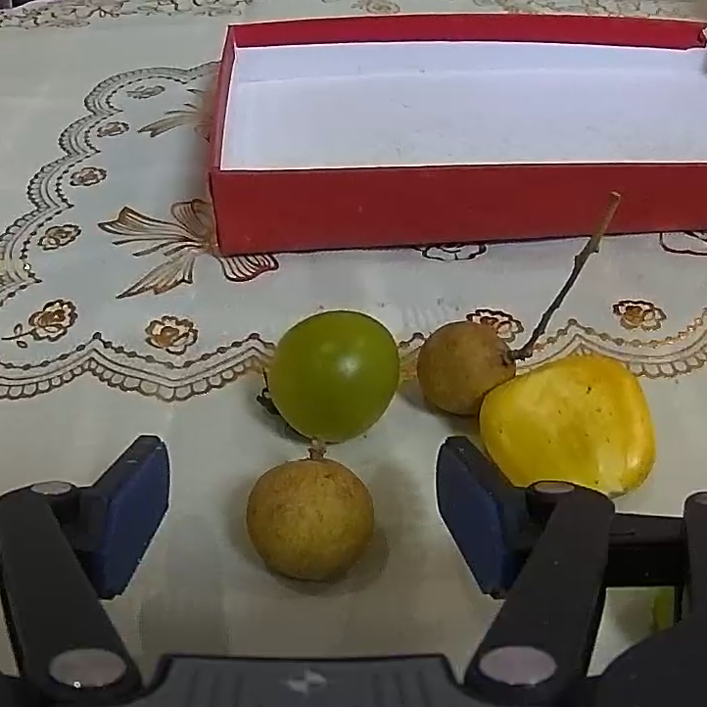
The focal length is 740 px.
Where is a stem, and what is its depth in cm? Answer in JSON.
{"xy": [565, 290], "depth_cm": 24.1}
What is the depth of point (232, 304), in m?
0.248
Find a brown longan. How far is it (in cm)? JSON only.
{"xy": [310, 520], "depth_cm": 15.2}
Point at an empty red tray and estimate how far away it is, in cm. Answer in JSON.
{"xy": [545, 204], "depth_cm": 25.9}
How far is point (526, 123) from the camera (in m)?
0.355
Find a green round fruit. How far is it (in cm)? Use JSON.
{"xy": [334, 374], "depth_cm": 18.4}
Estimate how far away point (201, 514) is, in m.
0.178
